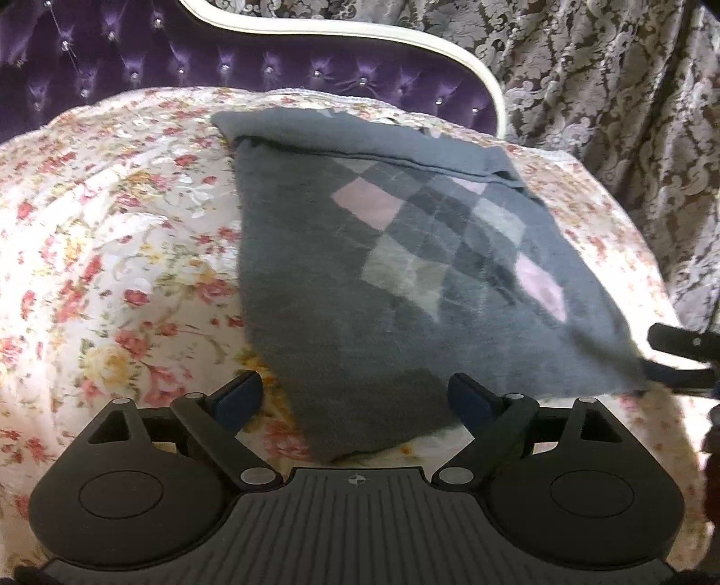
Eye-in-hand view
The z-distance from the camera to point 237,519 is 4.7 cm.
The z-distance from the camera to the cross seen at 354,479 is 6.0 cm.
The z-distance from the camera to point 242,302 is 17.5 cm.
The z-distance from the camera to point 598,168 is 69.4 cm.
The z-distance from the camera to point 351,48 is 52.6 cm.
The z-distance from the camera to point 469,353 is 17.6 cm.
Of point 324,369 and point 109,409, the camera is farther from point 324,369.
